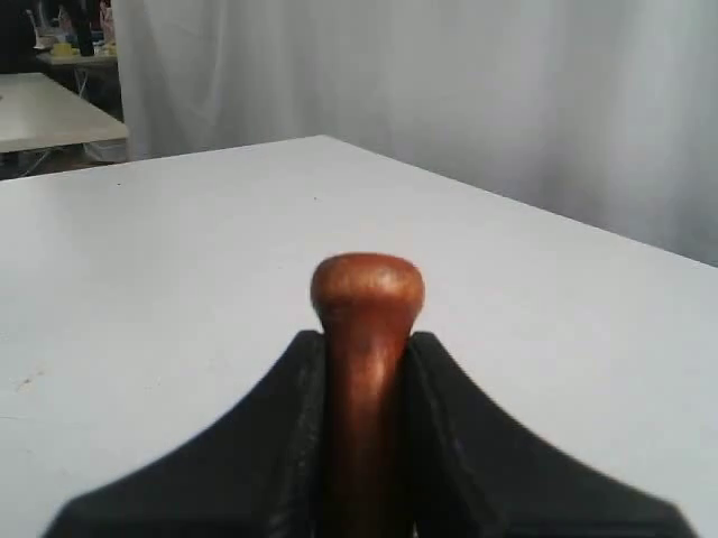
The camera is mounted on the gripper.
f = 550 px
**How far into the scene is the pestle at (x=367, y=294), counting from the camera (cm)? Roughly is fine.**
11cm

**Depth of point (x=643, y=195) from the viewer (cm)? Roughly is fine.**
68cm

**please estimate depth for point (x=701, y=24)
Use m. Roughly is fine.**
0.58m

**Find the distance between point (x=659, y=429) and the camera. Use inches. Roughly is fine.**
13in

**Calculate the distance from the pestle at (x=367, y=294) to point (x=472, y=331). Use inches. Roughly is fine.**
13in

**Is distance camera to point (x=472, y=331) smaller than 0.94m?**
Yep

